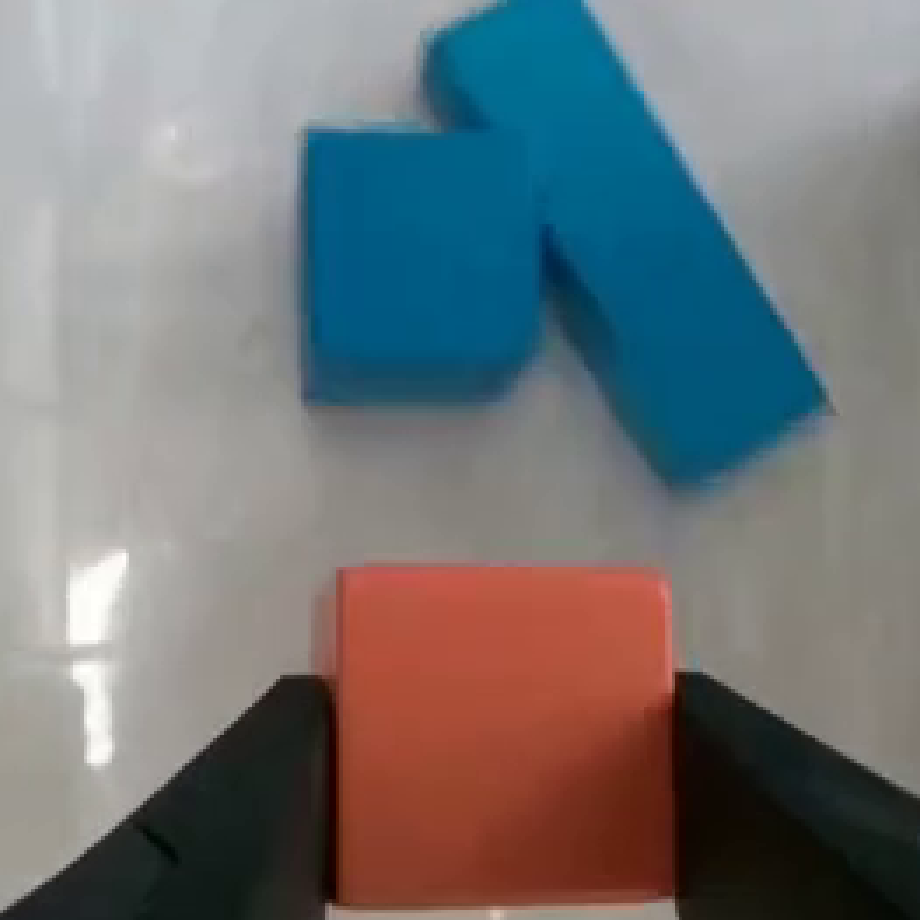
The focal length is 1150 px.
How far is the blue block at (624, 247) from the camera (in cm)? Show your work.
True span ~ 7.2 cm
Opposite edges: (480, 16), (753, 452)
Span in the image = sqrt((753 - 480)**2 + (452 - 16)**2) = 514 px
Distance from the camera = focal length * true span / span in the image = 1150 * 7.2 / 514 = 16.1 cm
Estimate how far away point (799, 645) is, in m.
0.175
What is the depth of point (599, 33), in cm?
16.1
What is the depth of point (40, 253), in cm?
16.4
